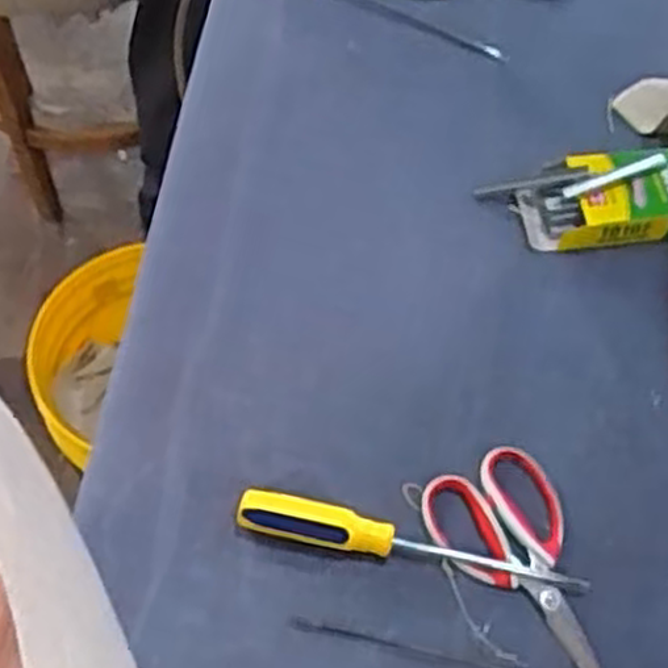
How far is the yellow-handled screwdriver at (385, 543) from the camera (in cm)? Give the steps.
Opposite edges: (237, 506), (587, 590)
Physical size across the view ≈ 25.8 cm
Size in the image = √((587 − 237)² + (590 − 506)²) = 360 px
Focal length ≈ 980 px
Distance from the camera = focal length × physical size / size in the image = 980 × 25.8 / 360 = 70.2 cm
